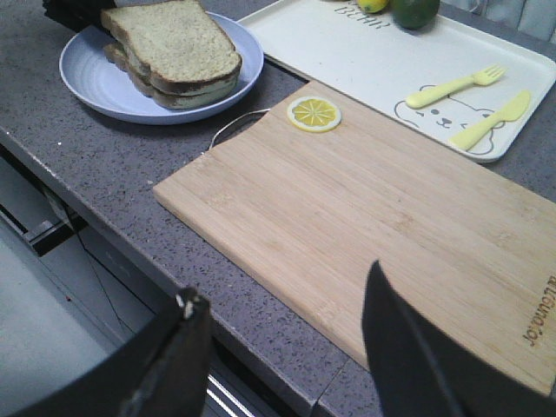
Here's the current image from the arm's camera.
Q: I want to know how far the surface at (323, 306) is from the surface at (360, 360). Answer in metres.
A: 0.043 m
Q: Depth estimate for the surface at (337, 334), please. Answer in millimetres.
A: 302 mm
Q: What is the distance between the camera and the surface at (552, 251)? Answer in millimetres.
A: 358 mm
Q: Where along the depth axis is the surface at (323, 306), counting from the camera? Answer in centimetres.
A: 31.4 cm
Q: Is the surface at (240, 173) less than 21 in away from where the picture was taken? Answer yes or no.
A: Yes
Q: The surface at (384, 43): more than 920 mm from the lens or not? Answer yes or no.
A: No
